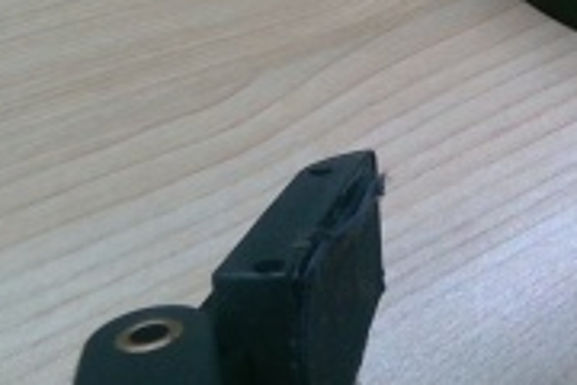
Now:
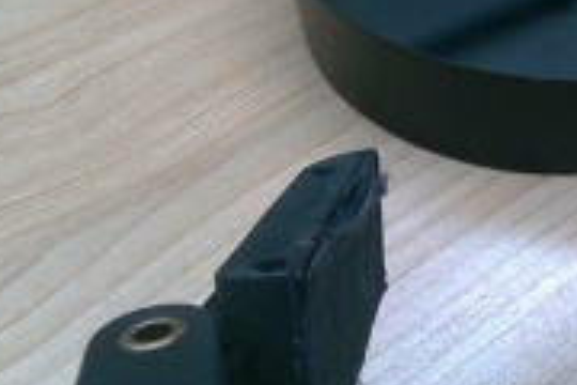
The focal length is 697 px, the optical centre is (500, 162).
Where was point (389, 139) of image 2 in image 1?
[545, 20]
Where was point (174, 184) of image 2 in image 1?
[360, 37]
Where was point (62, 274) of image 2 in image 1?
[270, 95]
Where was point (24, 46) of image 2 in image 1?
out of view
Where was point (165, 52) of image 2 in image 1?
out of view
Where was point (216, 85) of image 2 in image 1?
out of view
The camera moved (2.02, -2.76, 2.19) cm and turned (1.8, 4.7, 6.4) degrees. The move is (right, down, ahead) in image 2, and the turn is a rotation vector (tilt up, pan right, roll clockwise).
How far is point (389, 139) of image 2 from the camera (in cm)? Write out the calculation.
Match in image 1: (545, 20)
Lens distortion: small
With the camera's turn undone = (545, 20) rotated by (-1.8, -4.7, -6.4) degrees = (473, 42)
Shift in y = 42 − 139 = -97 px
Pixels from centre = 42 − 162 = -120 px
Depth = (focal length × move down − pixels from centre × move ahead) ÷ shift = (697 × (-2.76) − (-120) × 2.19) ÷ (-97) = (-1923.72 − (-262.8)) ÷ (-97) = -1660.92 ÷ (-97) = 17.1 cm
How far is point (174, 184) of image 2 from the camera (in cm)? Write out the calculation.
Match in image 1: (360, 37)
Lens distortion: small
With the camera's turn undone = (360, 37) rotated by (-1.8, -4.7, -6.4) degrees = (288, 77)
Shift in x = 288 − 174 = 114 px
Pixels from centre = 288 − 500 = -212 px
Depth = (focal length × move right − pixels from centre × move ahead) ÷ shift = (697 × 2.02 − (-212) × 2.19) ÷ 114 = (1407.94 − (-464.28)) ÷ 114 = 1872.22 ÷ 114 = 16.4 cm
